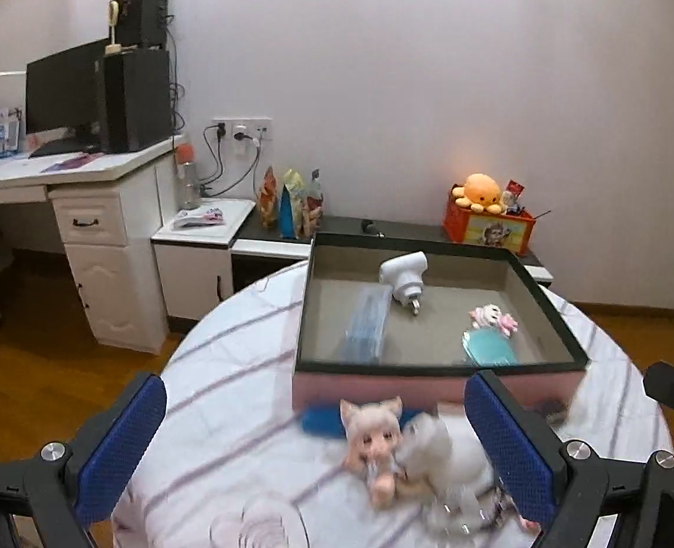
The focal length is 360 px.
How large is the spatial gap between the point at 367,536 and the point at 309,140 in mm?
1342

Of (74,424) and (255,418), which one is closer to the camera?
(255,418)

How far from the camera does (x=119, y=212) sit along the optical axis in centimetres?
93.7

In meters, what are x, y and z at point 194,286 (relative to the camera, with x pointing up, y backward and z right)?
(-0.048, -1.240, -0.514)

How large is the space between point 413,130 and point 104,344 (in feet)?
4.937

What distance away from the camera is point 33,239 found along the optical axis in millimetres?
1614

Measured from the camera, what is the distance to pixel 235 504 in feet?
0.677

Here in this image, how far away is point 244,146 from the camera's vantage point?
1344mm

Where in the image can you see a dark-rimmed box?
(437,366)

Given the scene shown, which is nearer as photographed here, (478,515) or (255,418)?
(478,515)

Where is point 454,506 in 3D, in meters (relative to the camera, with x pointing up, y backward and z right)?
(-0.169, -0.215, 0.089)

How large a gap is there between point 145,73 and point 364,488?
1320mm

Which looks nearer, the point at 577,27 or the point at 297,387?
the point at 297,387

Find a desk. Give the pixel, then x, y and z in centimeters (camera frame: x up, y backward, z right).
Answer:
(45,176), at (31.6, -85.9, -93.7)

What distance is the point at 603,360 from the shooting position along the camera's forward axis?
355 mm

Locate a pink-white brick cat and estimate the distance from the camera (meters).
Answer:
(491, 319), 0.372 meters

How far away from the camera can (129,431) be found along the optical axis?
0.076 meters

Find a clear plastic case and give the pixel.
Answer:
(366, 324)

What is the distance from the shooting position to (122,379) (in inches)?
43.55

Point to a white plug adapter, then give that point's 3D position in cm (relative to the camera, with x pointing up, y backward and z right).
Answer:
(400,275), at (-0.1, -41.8, 7.4)

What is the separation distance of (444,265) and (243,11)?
124.7 cm

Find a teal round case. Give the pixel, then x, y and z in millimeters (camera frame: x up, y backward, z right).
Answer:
[489,349], at (-71, -319, 146)

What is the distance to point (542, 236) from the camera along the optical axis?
1496mm
